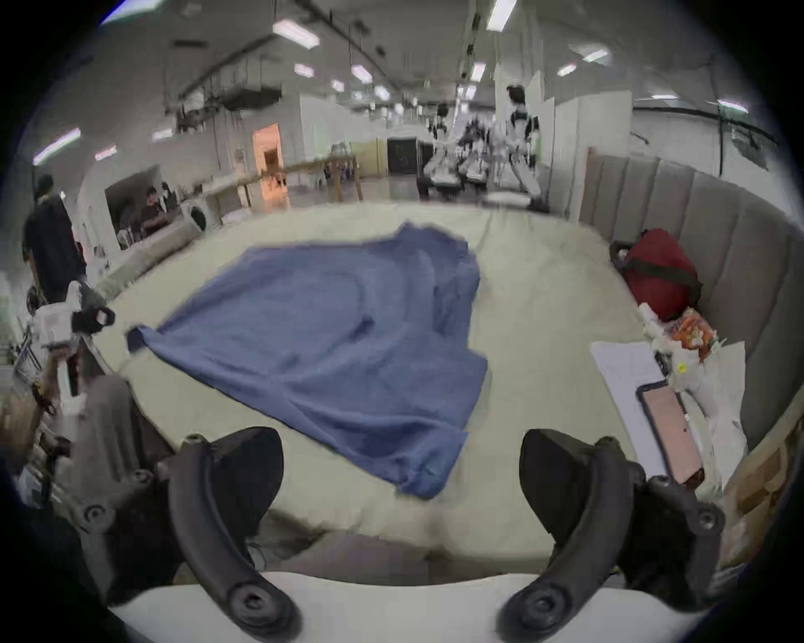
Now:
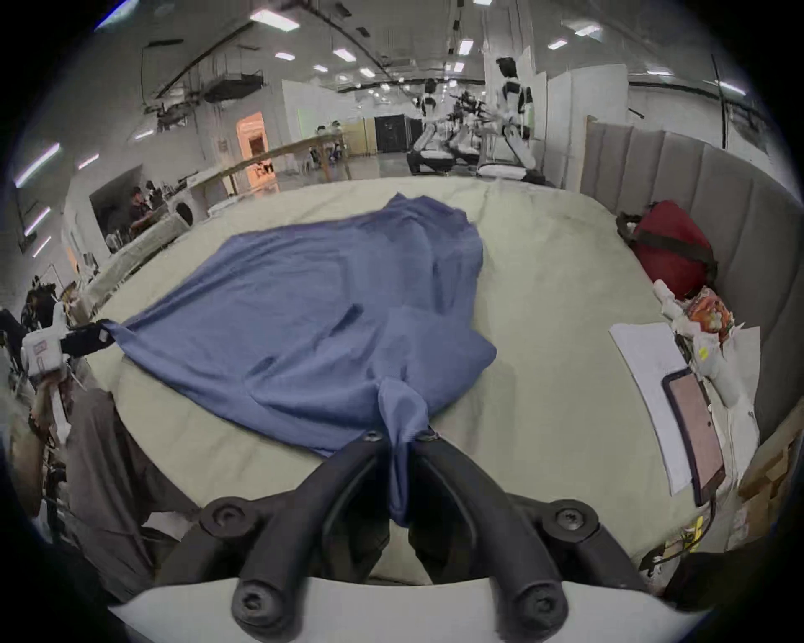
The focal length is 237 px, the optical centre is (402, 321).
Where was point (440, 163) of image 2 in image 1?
[448, 188]
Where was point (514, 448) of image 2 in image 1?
[498, 441]
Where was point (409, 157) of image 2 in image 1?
[419, 181]
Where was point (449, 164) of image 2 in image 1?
[457, 189]
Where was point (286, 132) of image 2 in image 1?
[301, 147]
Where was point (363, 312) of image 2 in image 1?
[374, 326]
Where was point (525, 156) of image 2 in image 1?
[531, 183]
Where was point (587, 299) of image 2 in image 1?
[573, 321]
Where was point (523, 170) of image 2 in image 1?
[528, 197]
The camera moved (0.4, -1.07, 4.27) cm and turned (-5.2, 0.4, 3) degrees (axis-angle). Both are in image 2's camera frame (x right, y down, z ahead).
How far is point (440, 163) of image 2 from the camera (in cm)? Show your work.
Same point in image 1: (448, 188)
Lens distortion: too large to triangulate
Depth ≈ 302.0 cm
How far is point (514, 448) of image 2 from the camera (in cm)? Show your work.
Same point in image 1: (498, 441)
Lens distortion: too large to triangulate
Depth ≈ 15.4 cm
